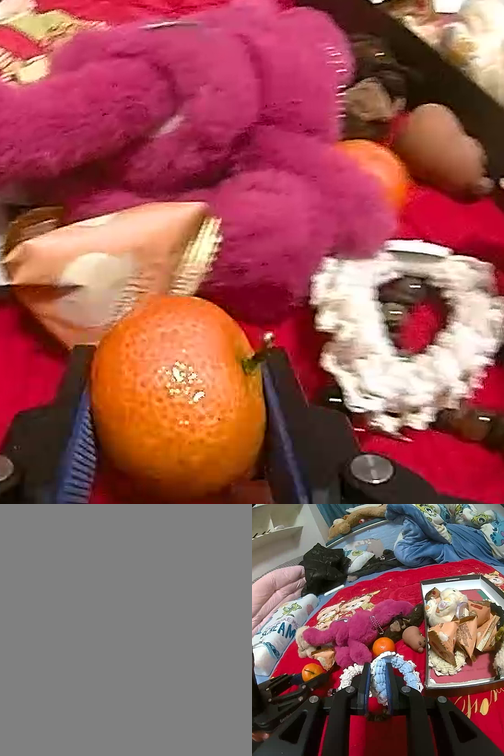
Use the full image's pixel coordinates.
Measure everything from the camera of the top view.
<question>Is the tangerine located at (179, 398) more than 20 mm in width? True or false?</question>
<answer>True.</answer>
